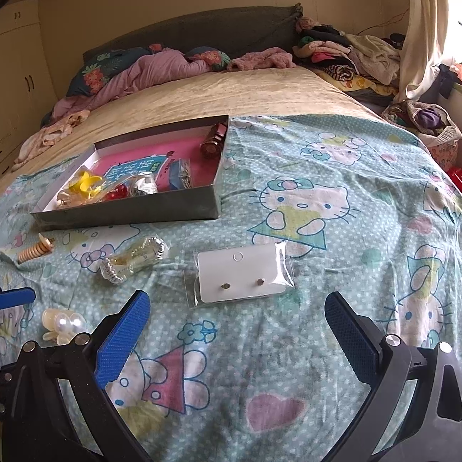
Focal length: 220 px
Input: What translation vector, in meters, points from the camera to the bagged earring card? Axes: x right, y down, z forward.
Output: (0.003, 0.033, 0.161)
